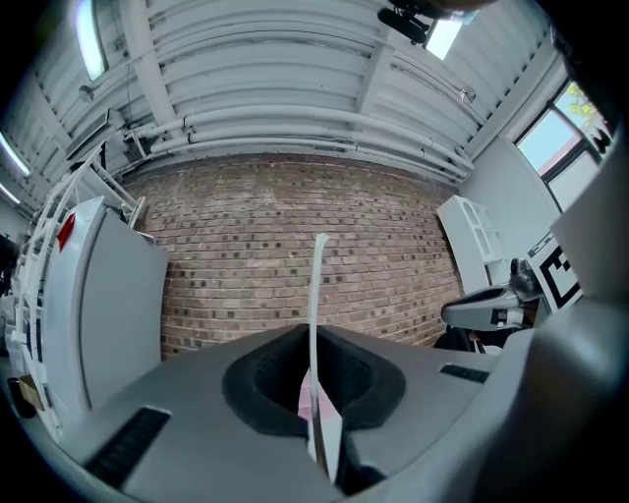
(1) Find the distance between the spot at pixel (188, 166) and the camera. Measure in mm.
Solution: 1069mm.
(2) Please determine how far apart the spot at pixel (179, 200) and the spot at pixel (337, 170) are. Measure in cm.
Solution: 139.7cm.
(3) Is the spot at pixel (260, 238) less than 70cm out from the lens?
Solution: No.
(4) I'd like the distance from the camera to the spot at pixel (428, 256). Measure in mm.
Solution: 1085mm.
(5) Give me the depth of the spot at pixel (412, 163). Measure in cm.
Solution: 137.8cm.
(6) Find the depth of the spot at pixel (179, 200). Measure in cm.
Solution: 92.5cm.
